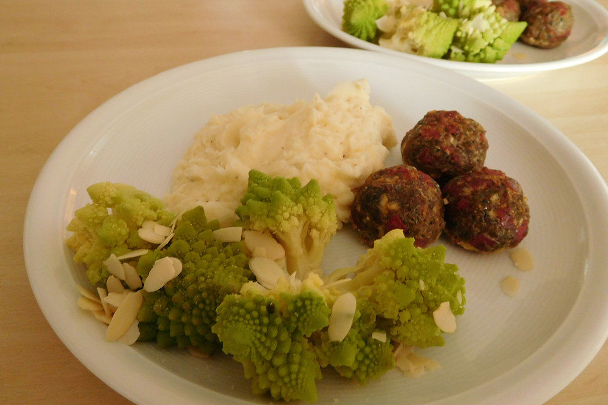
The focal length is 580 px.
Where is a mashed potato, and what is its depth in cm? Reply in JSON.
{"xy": [285, 150], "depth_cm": 29.8}
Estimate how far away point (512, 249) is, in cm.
28.0
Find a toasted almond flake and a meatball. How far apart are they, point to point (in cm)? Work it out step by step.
Toasted almond flake: at (124, 316), depth ≈ 22.5 cm
Meatball: at (398, 205), depth ≈ 26.7 cm
Gap across the image ≈ 12.0 cm
Depth gap = 26.7 − 22.5 = 4.2 cm
Straight-line distance = √(gap across the image² + depth gap²) = √(12.0² + 4.2²) = 12.7 cm
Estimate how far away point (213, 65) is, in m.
0.367
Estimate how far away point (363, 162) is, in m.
0.297
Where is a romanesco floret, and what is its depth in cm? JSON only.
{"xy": [192, 285], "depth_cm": 22.4}
